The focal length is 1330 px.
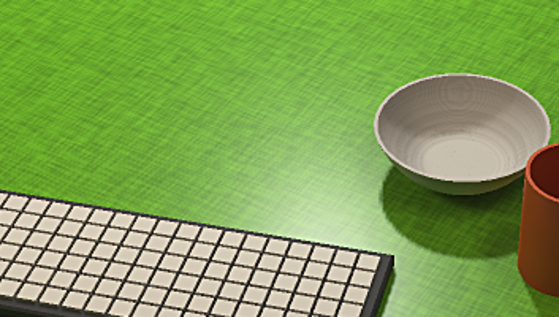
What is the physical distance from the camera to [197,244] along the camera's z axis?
3.554 feet

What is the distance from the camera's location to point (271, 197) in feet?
3.775

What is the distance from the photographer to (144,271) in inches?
41.81

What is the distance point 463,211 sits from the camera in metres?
1.123

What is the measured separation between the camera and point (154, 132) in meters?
1.230

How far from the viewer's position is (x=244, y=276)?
1.051 m

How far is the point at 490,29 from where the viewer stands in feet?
4.380

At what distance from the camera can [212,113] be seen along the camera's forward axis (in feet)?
4.095
